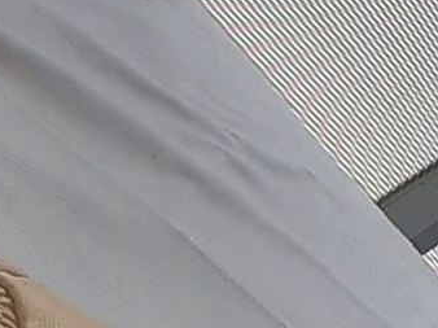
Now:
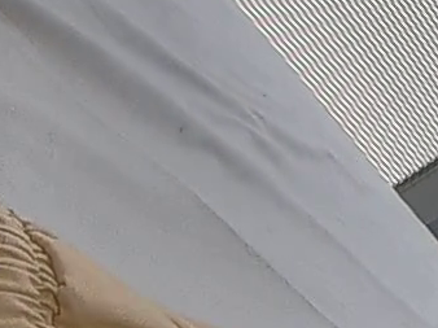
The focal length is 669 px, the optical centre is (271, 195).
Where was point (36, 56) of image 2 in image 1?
[8, 86]
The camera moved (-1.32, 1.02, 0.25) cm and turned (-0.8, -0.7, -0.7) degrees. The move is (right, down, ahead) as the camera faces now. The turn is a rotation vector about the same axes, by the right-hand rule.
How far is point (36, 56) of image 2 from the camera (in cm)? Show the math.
Same point in image 1: (8, 86)
Lens distortion: too large to triangulate
Depth ≈ 38.6 cm
